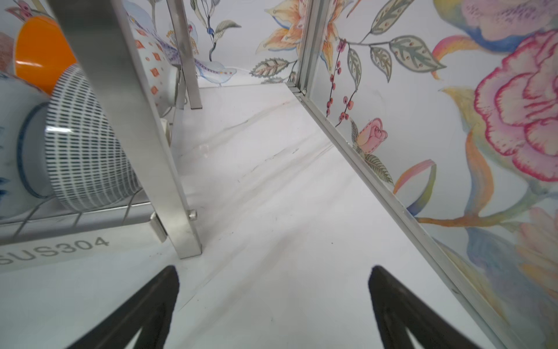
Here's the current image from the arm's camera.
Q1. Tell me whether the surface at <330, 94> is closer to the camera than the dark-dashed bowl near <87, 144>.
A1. no

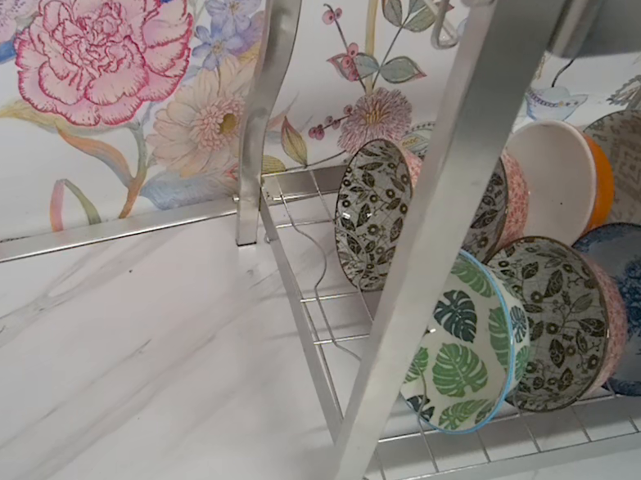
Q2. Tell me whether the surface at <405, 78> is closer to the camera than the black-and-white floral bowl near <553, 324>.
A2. no

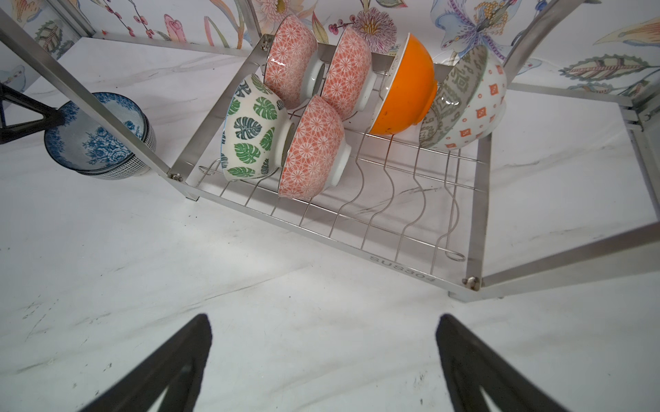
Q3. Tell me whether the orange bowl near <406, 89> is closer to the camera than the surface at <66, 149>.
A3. yes

